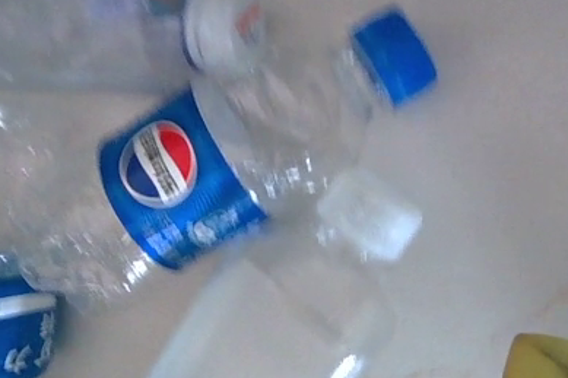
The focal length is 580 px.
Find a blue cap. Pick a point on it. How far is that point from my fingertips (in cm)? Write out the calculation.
Where the fingertips would meet: pixel (244, 361), depth ≈ 9.4 cm
Blue cap: pixel (390, 50), depth ≈ 18.0 cm
Forward = object depth - fingertip depth = 18.0 - 9.4 = 8.6 cm
Right of the fingertips ≈ 4.7 cm
Down from the fingertips ≈ -6.7 cm
Straight-line distance = sqrt(forward^2 + right^2 + down^2) = sqrt(8.6^2 + 4.7^2 + (-6.7)^2) = 11.9 cm
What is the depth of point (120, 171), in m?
0.189
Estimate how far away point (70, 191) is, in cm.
19.9
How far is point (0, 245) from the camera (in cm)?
22.2
